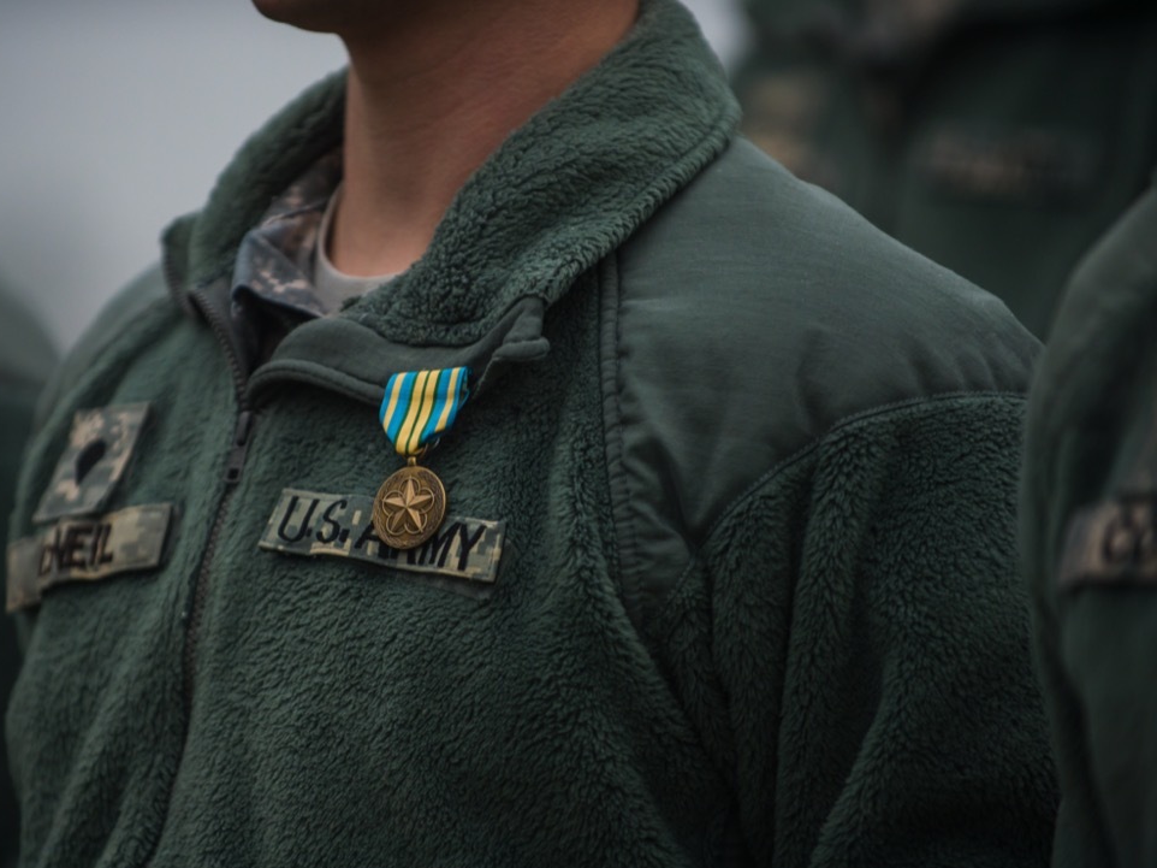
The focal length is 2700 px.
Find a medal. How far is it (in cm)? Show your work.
Pixel: (411, 440)
Opposite edges: (399, 549), (428, 370)
Span in the image = sqrt((428 - 399)^2 + (549 - 370)^2) = 181 px
Physical span: about 7.8 cm
Distance = focal length * physical span / span in the image = 2700 * 7.8 / 181 = 116.4 cm
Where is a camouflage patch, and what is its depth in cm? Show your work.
Pixel: (361, 541)
Opposite edges: (271, 520), (499, 555)
Span in the image = sqrt((499 - 271)^2 + (555 - 520)^2) = 231 px
Physical span: about 10.0 cm
Distance = focal length * physical span / span in the image = 2700 * 10.0 / 231 = 116.9 cm
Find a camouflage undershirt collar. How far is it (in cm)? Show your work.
Pixel: (286, 248)
Opposite edges: (262, 338), (332, 151)
Span in the image = sqrt((332 - 262)^2 + (338 - 151)^2) = 200 px
Physical span: about 9.7 cm
Distance = focal length * physical span / span in the image = 2700 * 9.7 / 200 = 130.9 cm
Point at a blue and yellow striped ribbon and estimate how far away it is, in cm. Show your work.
Pixel: (421, 406)
Opposite edges: (391, 442), (457, 367)
Span in the image = sqrt((457 - 391)^2 + (442 - 367)^2) = 100 px
Physical span: about 4.3 cm
Distance = focal length * physical span / span in the image = 2700 * 4.3 / 100 = 116.1 cm
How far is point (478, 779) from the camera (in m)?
1.128
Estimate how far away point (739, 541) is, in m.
1.114
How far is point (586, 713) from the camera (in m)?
1.118
